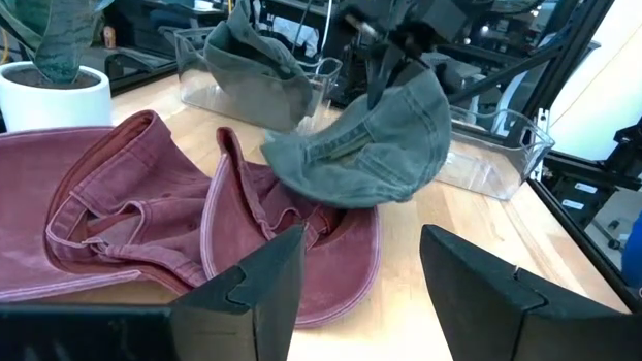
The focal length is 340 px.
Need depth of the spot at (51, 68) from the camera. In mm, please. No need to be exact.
344 millimetres.
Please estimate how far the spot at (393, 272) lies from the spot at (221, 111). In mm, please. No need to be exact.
380 millimetres.
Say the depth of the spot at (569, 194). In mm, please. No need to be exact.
732 millimetres.
